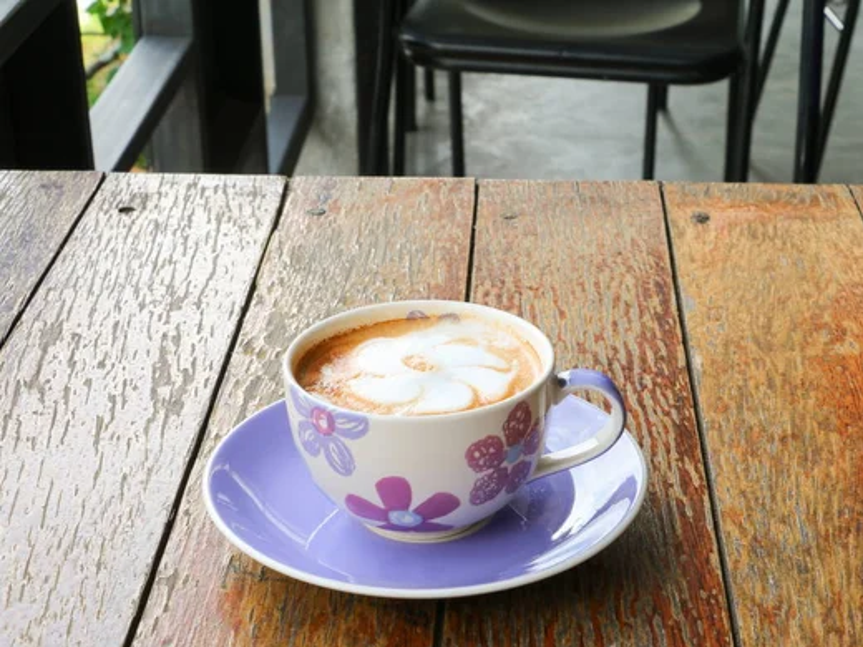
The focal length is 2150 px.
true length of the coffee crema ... 85 mm.
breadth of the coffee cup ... 109 mm.
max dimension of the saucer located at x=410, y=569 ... 146 mm.
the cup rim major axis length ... 94 mm.
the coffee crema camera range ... 744 mm.
